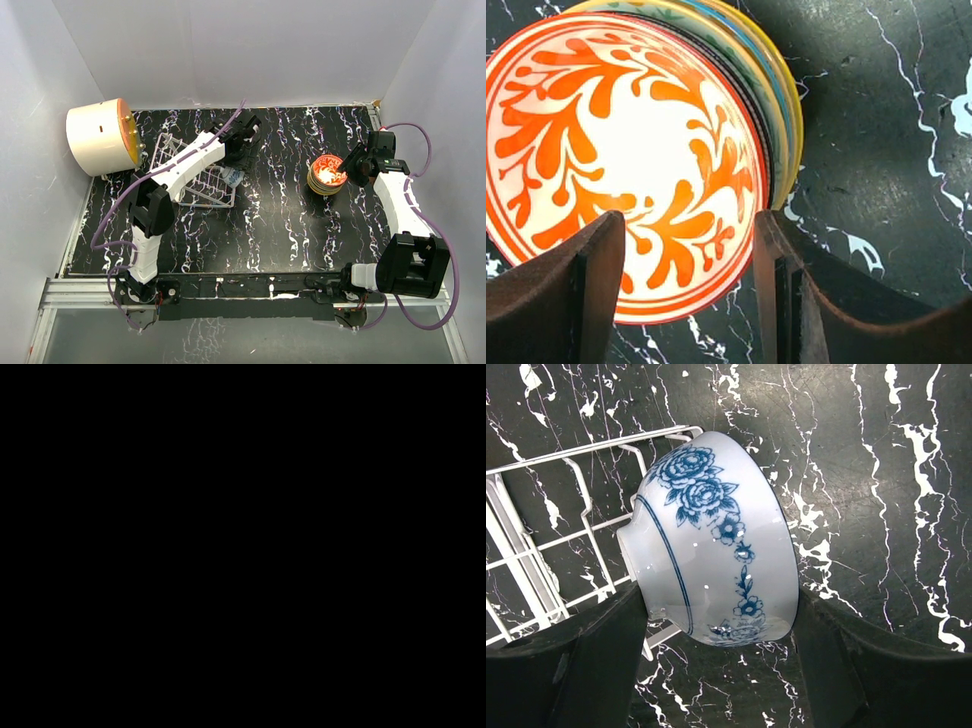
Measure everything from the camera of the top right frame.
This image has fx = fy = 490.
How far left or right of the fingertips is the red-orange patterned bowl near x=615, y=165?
3.5cm left
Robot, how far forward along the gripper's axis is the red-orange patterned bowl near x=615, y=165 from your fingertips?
About 5.5cm
